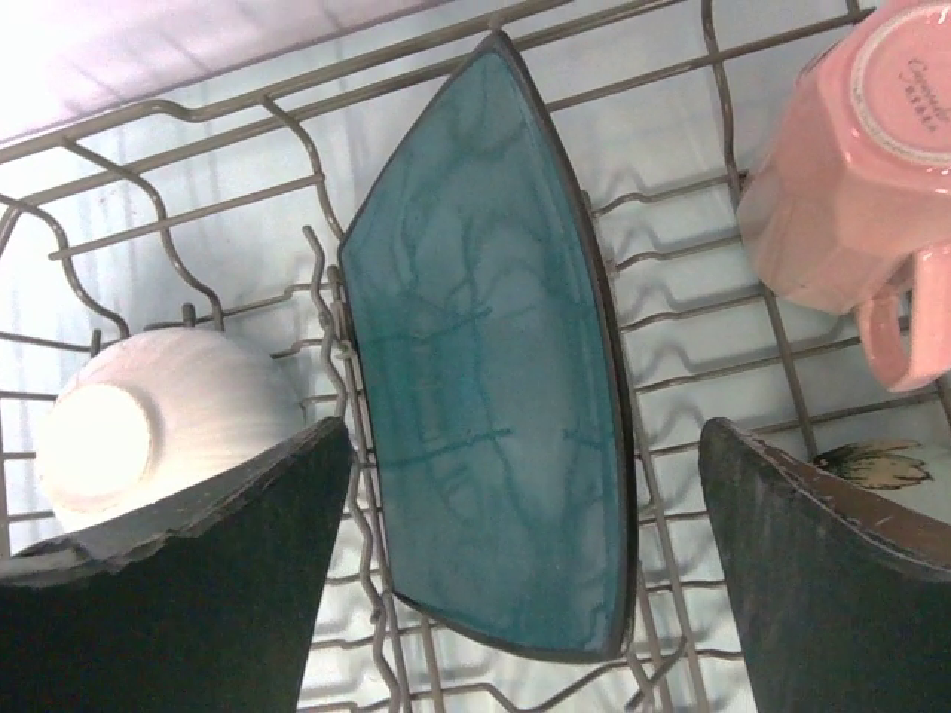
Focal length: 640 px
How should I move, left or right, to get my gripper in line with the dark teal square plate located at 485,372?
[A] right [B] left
B
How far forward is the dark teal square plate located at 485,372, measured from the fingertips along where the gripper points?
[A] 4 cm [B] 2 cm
A
